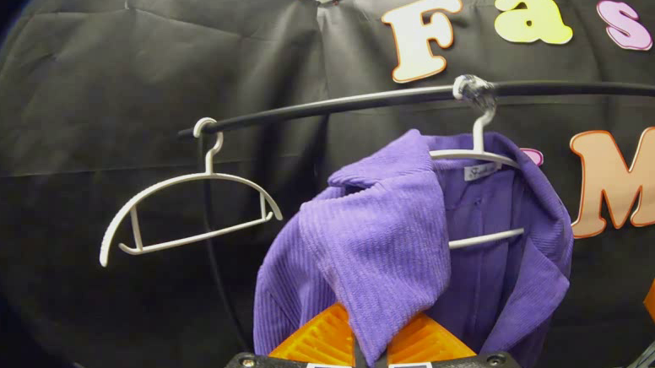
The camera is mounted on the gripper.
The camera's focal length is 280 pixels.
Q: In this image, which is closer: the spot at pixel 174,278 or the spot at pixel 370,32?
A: The spot at pixel 174,278.
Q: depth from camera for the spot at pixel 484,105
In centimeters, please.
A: 22.6 centimeters.
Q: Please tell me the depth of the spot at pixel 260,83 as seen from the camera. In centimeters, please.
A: 66.0 centimeters.
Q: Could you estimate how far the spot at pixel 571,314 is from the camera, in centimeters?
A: 38.7 centimeters.
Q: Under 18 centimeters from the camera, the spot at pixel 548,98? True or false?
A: False.
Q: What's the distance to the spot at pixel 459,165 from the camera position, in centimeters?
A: 23.5 centimeters.
